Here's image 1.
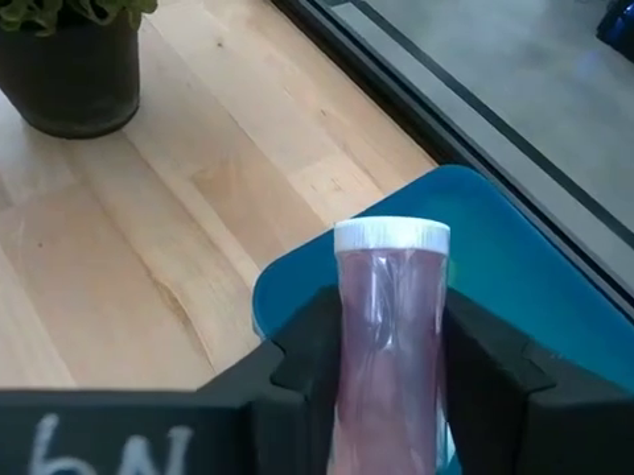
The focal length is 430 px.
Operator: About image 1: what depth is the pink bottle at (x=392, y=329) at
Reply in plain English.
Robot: The range from the camera to the pink bottle at (x=392, y=329) is 8.5 cm.
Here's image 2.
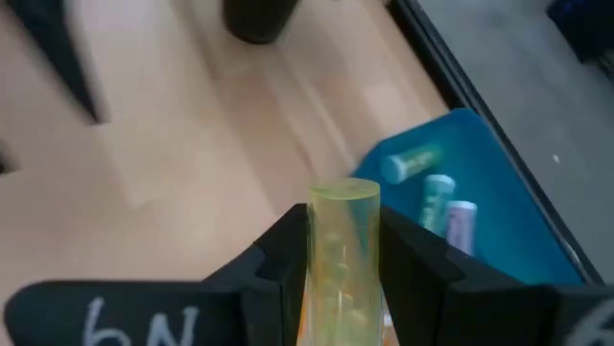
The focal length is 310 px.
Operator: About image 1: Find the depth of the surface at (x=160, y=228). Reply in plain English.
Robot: Seen from the camera, the surface at (x=160, y=228) lies at a depth of 23.0 cm.
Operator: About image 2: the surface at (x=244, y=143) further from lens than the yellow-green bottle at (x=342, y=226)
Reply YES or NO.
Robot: YES
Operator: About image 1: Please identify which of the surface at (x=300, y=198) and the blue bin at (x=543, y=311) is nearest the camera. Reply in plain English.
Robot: Out of the surface at (x=300, y=198) and the blue bin at (x=543, y=311), closest to the camera is the blue bin at (x=543, y=311).
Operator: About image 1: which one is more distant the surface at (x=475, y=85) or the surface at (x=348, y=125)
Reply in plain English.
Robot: When the surface at (x=475, y=85) and the surface at (x=348, y=125) are compared by camera distance, the farther is the surface at (x=475, y=85).
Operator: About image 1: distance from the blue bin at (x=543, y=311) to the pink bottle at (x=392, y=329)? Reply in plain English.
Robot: The blue bin at (x=543, y=311) and the pink bottle at (x=392, y=329) sit about 15.6 cm from each other.
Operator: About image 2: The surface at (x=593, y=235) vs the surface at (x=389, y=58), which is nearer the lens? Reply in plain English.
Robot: Of the surface at (x=593, y=235) and the surface at (x=389, y=58), the one in front from the camera's view is the surface at (x=389, y=58).
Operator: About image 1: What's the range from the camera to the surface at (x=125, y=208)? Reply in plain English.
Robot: The surface at (x=125, y=208) sits 23.3 cm from the camera.
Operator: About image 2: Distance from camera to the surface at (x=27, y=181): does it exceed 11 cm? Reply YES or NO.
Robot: YES
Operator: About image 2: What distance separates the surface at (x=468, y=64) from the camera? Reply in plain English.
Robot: The surface at (x=468, y=64) is at a depth of 173.6 cm.
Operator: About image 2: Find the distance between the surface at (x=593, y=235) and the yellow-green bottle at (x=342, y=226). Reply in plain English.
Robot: The Euclidean distance from the surface at (x=593, y=235) to the yellow-green bottle at (x=342, y=226) measures 217.3 cm.
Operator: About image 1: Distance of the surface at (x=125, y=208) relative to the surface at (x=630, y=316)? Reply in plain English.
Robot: The surface at (x=630, y=316) and the surface at (x=125, y=208) sit about 29.2 cm from each other.
